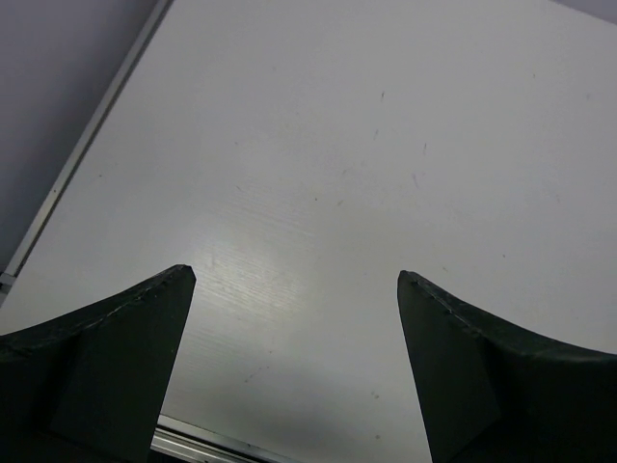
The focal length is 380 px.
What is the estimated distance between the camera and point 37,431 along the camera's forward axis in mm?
68

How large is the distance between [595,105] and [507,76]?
13.0cm

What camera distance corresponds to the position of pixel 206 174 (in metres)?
0.431

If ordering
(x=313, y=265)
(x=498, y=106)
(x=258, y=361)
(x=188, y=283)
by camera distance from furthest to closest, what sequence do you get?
(x=498, y=106)
(x=313, y=265)
(x=258, y=361)
(x=188, y=283)

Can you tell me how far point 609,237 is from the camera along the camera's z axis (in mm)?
469

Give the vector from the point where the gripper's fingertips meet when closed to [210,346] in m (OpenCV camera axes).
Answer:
(-0.094, 0.097, 0.236)

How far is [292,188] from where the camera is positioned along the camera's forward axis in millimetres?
438

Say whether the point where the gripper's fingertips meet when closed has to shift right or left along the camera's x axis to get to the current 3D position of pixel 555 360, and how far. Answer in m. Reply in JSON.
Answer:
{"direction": "right", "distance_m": 0.046}

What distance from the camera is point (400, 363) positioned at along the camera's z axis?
1.319 ft

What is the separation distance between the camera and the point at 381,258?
16.90 inches

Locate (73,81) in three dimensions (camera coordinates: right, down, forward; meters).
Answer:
(-0.272, -0.178, 0.434)

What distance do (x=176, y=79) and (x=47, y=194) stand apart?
0.648 ft

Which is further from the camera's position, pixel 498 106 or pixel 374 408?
pixel 498 106

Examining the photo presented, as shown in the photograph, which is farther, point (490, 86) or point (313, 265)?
point (490, 86)

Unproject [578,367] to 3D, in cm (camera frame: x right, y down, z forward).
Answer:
(3.7, 1.8, 5.1)

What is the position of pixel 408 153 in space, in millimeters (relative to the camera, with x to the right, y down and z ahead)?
(123, -100, 467)

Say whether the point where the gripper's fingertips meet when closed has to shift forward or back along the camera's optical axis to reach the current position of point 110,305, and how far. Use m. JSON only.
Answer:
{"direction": "back", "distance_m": 0.049}

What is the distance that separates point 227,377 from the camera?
38.0cm

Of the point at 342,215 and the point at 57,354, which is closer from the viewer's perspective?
the point at 57,354

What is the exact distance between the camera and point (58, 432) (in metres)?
0.072

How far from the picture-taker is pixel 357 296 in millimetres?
415

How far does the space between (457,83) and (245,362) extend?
440 millimetres

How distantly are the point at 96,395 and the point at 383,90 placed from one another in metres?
0.482

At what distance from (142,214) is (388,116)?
31.6cm

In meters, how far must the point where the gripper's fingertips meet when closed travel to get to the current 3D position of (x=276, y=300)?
0.262

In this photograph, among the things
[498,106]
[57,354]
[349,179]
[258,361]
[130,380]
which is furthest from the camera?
[498,106]

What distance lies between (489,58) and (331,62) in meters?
0.224
